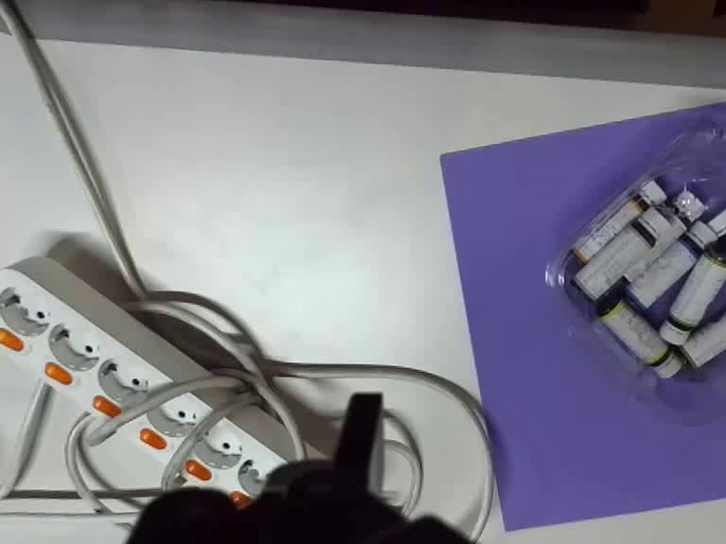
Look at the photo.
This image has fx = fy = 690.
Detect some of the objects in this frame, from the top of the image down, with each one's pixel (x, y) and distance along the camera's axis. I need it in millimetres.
small white vial: [650, 195]; 505 mm
small white vial: [687, 204]; 507 mm
small white vial: [645, 238]; 511 mm
small white vial: [663, 273]; 517 mm
small white vial: [629, 327]; 534 mm
white cable: [156, 397]; 495 mm
white cable: [469, 404]; 574 mm
white cable: [73, 447]; 585 mm
white cable: [181, 454]; 533 mm

